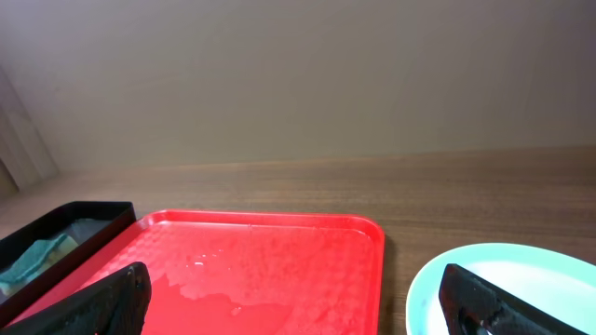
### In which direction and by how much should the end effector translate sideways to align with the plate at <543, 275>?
right by 23.1 centimeters

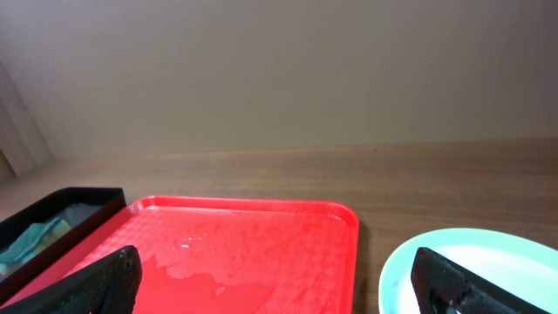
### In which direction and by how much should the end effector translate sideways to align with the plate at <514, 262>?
right by 23.4 centimeters

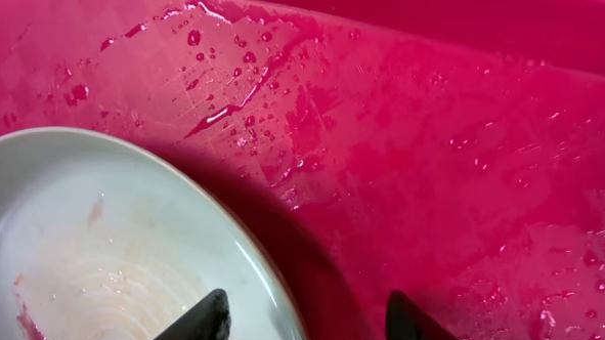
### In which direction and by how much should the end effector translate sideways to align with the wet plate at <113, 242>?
left by 7.3 centimeters

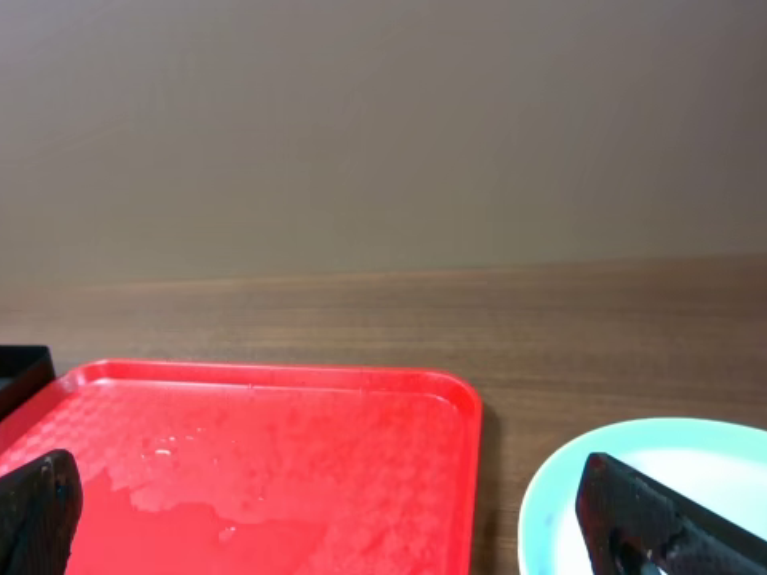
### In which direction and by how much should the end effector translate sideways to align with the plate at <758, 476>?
right by 23.1 centimeters

